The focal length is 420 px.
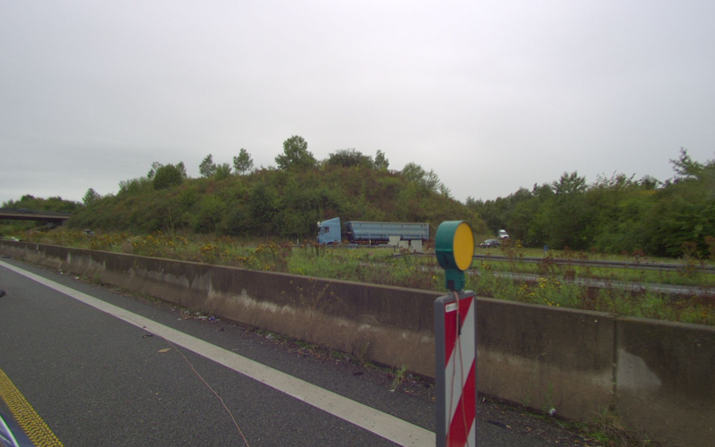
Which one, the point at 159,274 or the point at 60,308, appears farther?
the point at 159,274

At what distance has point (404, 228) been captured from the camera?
51.9 meters

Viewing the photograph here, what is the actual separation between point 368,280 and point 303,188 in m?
64.8

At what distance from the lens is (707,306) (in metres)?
3.86

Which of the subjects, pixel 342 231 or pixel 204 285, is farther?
pixel 342 231

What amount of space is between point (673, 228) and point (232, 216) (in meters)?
50.3

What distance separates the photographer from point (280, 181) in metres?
69.8

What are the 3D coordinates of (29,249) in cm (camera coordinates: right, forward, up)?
(-1534, 1864, -118)

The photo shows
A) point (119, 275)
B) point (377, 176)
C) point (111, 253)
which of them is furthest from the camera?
point (377, 176)

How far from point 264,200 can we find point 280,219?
3793 millimetres

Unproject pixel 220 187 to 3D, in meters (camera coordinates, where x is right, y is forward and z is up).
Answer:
(-25.56, 76.12, 6.55)

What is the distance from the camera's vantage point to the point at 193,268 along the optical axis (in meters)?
7.49

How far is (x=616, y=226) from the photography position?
37.0 meters

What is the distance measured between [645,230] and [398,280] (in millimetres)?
31628

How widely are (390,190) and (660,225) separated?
47.2 metres

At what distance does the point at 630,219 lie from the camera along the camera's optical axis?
34.1 metres

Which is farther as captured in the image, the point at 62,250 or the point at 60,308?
the point at 62,250

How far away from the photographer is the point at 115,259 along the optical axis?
10470mm

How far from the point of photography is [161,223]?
232ft

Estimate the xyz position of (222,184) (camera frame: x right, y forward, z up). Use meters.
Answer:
(-24.66, 74.66, 6.89)

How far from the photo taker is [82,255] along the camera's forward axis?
12.5 m

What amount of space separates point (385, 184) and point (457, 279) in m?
71.3

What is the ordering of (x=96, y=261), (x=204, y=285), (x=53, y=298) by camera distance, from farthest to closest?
(x=96, y=261) > (x=53, y=298) > (x=204, y=285)
